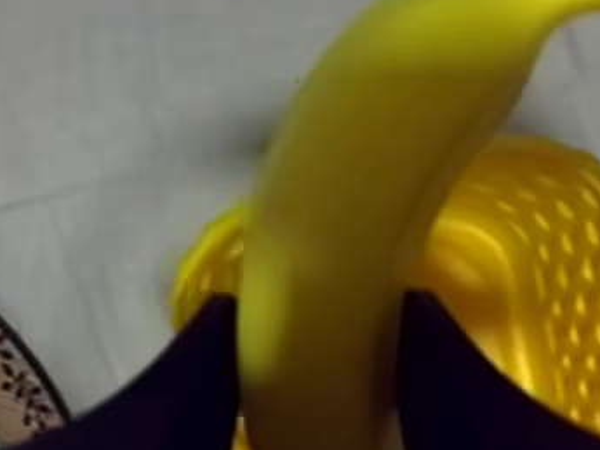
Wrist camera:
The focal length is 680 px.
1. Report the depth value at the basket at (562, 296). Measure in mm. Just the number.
305
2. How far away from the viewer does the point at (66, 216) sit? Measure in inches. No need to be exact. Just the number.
15
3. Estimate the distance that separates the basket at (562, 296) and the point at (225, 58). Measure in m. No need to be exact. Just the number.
0.22
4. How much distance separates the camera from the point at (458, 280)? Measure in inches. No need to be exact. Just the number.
14
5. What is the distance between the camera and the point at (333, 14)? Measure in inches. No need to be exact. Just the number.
15
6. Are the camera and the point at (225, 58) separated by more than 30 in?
No.
